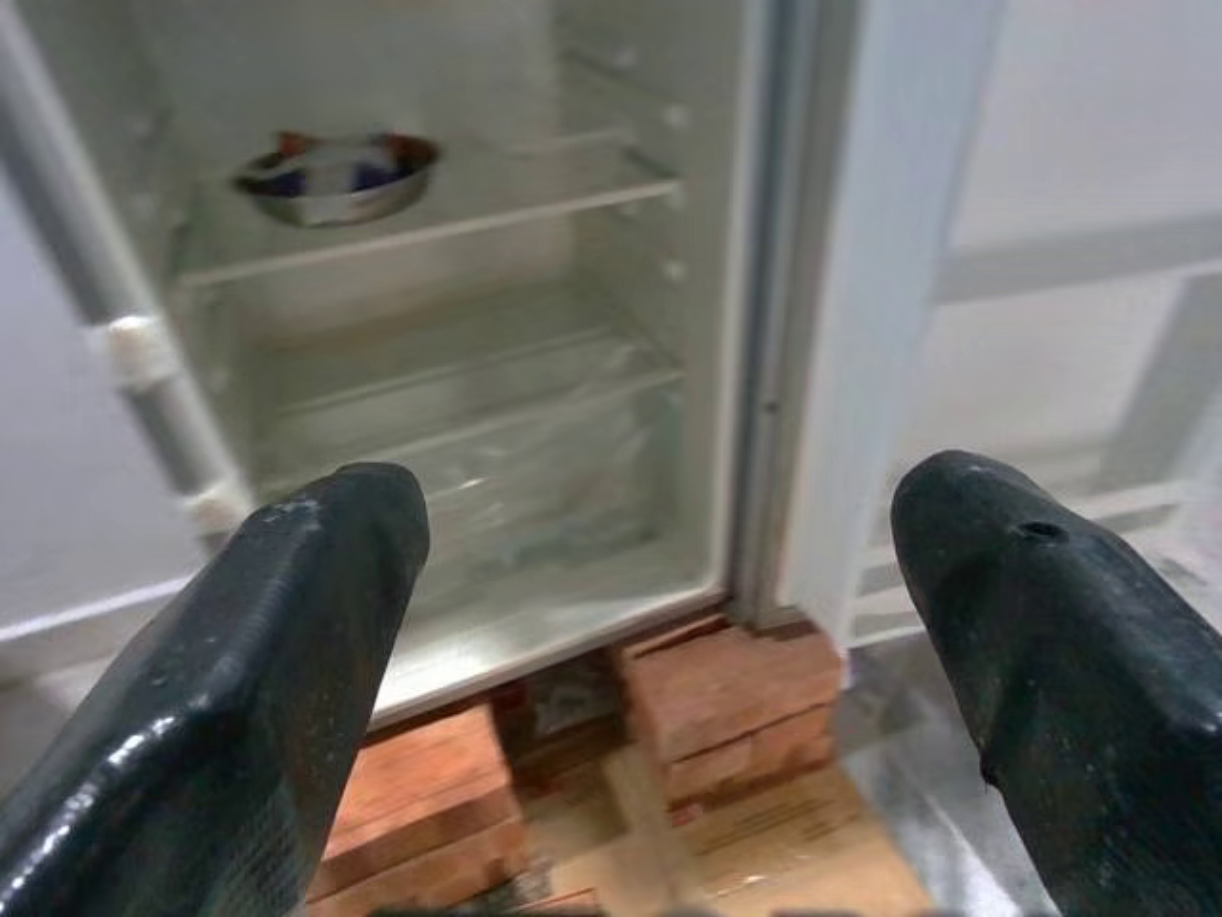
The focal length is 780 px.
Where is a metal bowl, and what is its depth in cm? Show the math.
Location: (338, 172)
Edges: (231, 180), (428, 180)
Apparent span = 428 - 231 = 197 px
True span: about 14.9 cm
Distance from the camera = focal length * true span / apparent span = 780 * 14.9 / 197 = 59.0 cm
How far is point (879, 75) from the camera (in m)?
0.443
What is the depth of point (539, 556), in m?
0.836
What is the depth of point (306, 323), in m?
0.833
